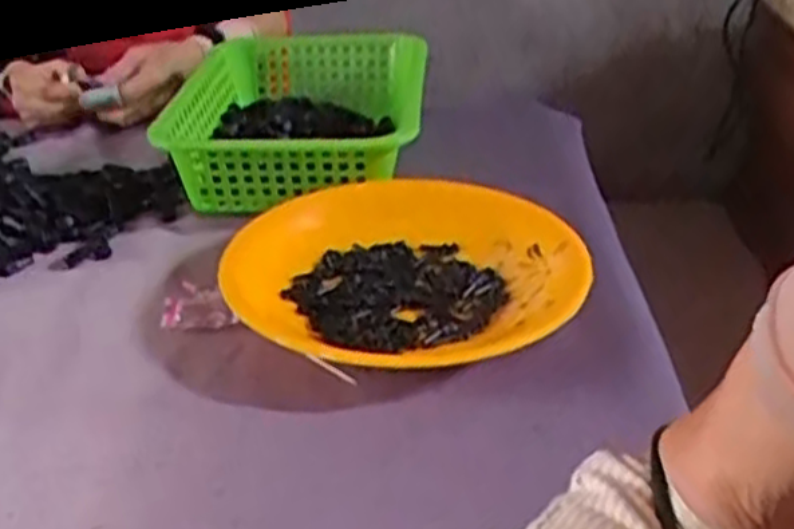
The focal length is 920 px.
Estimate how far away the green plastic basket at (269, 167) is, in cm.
87.1
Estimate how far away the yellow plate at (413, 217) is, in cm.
64.3
